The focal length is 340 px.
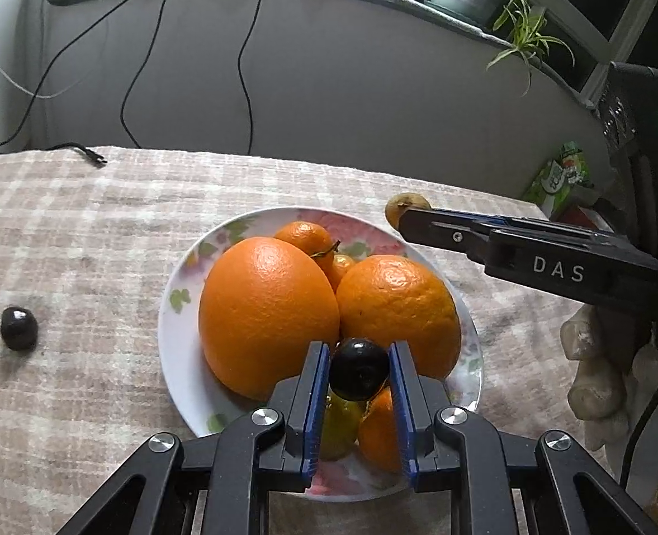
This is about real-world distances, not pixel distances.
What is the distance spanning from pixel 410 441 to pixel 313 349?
50 mm

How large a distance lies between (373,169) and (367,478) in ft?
2.069

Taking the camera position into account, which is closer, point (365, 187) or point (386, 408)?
point (386, 408)

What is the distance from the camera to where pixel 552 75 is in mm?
557

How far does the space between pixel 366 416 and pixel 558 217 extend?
0.901 metres

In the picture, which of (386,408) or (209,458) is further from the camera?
(386,408)

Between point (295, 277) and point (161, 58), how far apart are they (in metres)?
0.475

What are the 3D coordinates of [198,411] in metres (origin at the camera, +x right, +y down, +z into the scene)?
(-0.055, 0.059, 0.128)

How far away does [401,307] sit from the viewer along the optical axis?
139 millimetres

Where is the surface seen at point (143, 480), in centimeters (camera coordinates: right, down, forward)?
(-4.2, 4.6, 5.7)

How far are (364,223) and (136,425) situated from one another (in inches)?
7.40

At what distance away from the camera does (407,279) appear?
14.6 centimetres

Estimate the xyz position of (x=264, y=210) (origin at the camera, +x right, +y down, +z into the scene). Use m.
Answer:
(-0.041, -0.036, 0.213)

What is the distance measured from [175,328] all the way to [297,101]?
488 millimetres

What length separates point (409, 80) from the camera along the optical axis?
0.536 m

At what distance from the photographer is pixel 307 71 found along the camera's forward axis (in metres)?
0.490

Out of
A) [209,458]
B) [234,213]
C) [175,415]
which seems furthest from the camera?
[234,213]

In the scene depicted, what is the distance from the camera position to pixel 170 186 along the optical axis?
0.833 ft

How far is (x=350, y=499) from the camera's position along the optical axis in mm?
115

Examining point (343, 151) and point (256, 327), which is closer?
point (256, 327)

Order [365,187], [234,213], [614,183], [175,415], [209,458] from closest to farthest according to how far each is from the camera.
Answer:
[209,458] → [175,415] → [234,213] → [365,187] → [614,183]

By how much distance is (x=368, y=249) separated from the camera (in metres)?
0.232

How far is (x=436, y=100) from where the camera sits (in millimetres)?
578
